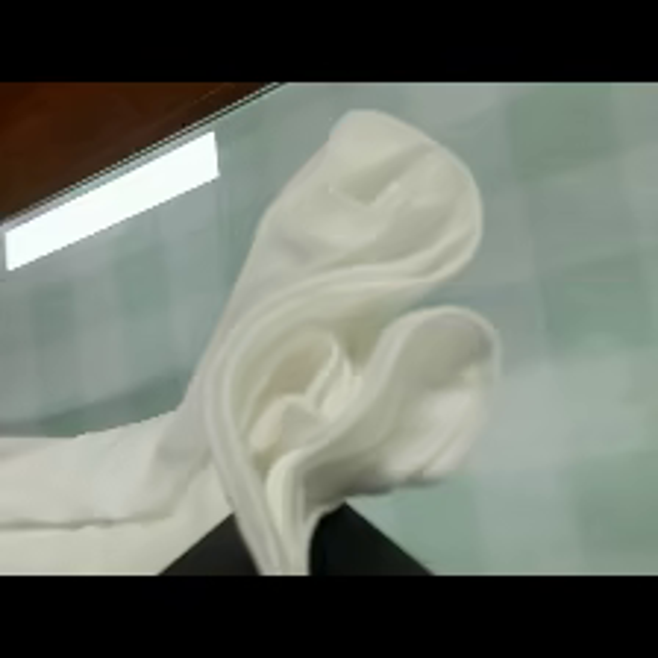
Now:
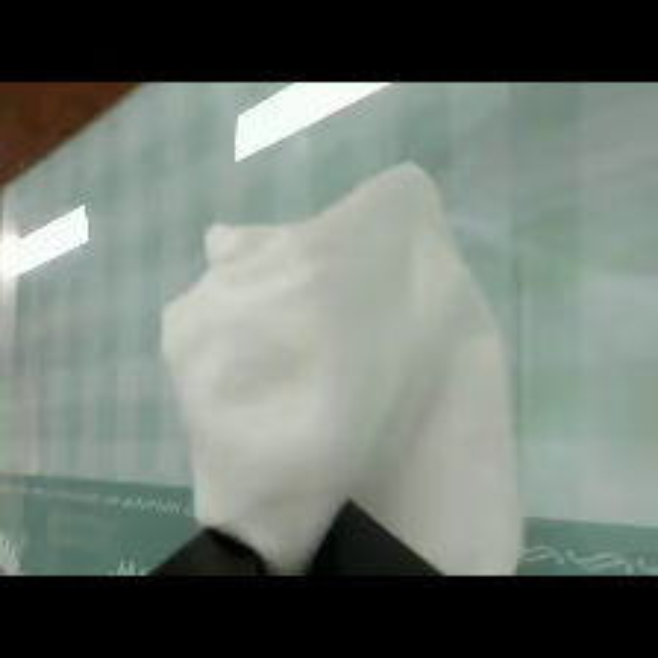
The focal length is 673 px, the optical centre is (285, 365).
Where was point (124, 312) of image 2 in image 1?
out of view
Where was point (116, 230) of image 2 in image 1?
out of view
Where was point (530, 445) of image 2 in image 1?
out of view
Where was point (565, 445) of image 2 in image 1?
out of view
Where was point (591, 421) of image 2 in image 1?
out of view
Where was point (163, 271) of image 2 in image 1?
out of view
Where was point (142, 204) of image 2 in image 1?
out of view
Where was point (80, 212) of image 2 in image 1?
out of view
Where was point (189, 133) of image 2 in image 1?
out of view
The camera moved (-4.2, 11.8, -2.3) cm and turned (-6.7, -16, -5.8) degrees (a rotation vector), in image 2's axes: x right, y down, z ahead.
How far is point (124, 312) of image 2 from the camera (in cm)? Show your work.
Match in image 1: out of view, so can't triangulate
Estimated depth ≈ 65.7 cm
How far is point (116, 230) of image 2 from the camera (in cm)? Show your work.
Match in image 1: out of view, so can't triangulate
Estimated depth ≈ 67.9 cm
